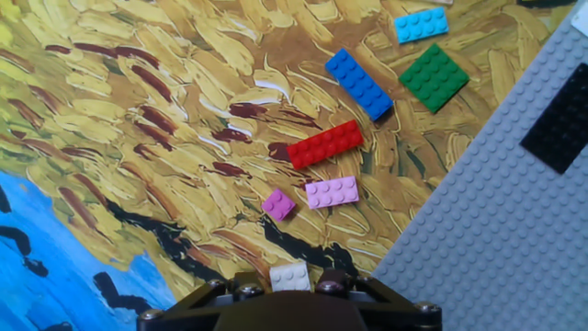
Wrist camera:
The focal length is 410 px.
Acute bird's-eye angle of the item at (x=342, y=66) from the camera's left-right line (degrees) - 48 degrees
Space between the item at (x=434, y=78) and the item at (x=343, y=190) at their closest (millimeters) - 64 mm
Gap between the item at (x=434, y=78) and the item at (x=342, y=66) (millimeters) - 15 mm
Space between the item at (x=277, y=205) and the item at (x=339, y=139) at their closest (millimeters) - 17 mm
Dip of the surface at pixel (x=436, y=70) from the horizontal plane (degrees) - 1 degree
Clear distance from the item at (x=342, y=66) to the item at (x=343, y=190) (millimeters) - 38 mm
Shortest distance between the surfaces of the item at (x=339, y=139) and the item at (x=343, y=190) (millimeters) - 11 mm
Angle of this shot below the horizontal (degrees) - 87 degrees
